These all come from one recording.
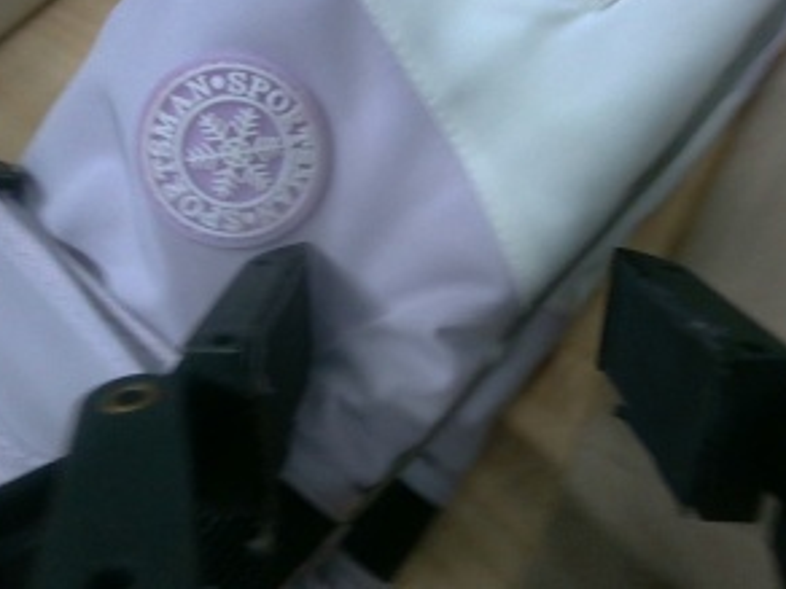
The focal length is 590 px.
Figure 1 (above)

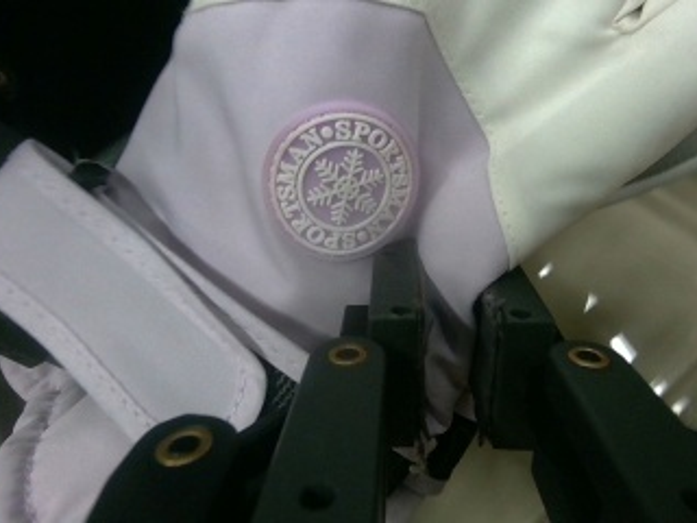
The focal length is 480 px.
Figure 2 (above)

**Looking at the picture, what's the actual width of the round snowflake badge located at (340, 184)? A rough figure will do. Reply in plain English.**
About 0.03 metres.

